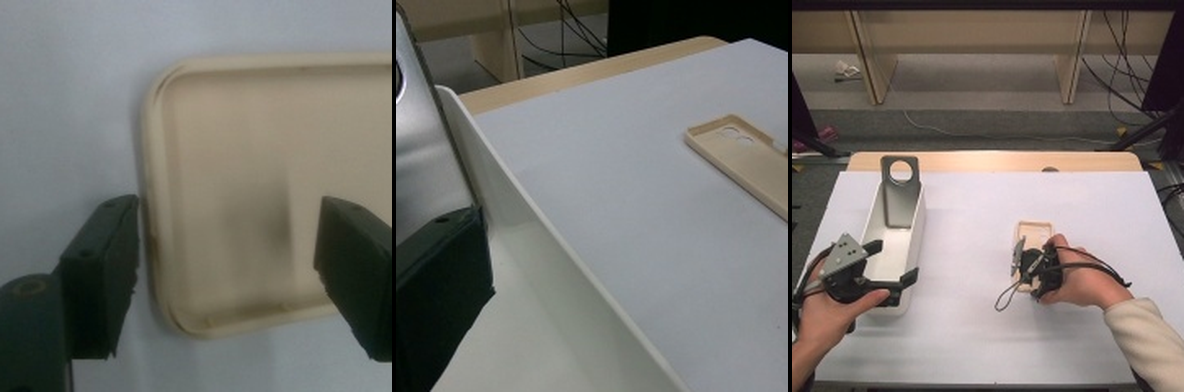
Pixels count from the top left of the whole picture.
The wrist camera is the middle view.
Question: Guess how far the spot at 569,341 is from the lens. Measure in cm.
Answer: I'd say 20.8 centimeters.

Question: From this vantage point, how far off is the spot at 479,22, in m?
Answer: Roughly 1.556 meters from the viewpoint.

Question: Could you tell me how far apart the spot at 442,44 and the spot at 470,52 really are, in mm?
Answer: Just about 219 millimeters.

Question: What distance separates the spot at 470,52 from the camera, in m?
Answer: The camera is 2.205 meters from the spot at 470,52.

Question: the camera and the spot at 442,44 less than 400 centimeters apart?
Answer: yes

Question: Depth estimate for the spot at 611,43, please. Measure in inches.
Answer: Around 61.3 inches.

